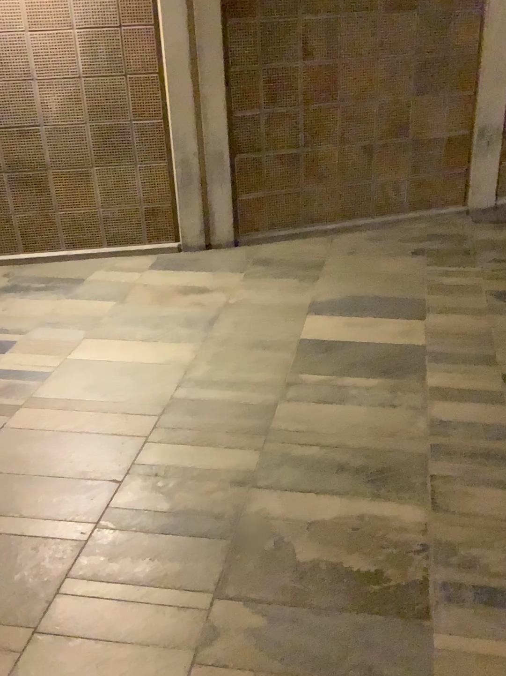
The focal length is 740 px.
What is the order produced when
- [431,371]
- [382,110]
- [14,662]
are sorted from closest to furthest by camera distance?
[14,662] < [431,371] < [382,110]

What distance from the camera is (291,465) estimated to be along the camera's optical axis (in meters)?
2.65

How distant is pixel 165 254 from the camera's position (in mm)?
4687

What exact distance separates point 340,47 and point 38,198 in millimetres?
2049

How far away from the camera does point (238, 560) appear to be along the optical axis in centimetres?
222

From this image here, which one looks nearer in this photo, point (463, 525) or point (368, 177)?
point (463, 525)

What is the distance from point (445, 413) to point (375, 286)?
136 cm

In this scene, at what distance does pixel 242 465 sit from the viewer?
8.76ft

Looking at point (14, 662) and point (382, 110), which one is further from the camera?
point (382, 110)

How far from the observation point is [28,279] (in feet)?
14.5

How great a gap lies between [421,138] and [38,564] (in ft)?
12.4

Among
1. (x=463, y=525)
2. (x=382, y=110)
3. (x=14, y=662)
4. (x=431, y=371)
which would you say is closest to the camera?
(x=14, y=662)

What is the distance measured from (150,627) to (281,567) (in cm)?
41

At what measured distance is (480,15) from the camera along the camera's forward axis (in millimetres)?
4680

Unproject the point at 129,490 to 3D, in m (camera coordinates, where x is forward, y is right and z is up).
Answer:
(2.57, -0.42, -0.52)

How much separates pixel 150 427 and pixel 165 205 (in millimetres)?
2105

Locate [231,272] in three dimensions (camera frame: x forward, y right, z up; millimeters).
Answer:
(4415, -126, 388)

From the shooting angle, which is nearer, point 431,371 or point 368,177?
point 431,371

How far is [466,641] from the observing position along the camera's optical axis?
191 centimetres

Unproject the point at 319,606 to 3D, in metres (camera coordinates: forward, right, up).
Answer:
(2.04, 0.18, -0.74)

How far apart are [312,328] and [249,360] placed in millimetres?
440

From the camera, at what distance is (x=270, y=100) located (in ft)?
14.9

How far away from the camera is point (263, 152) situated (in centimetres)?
468
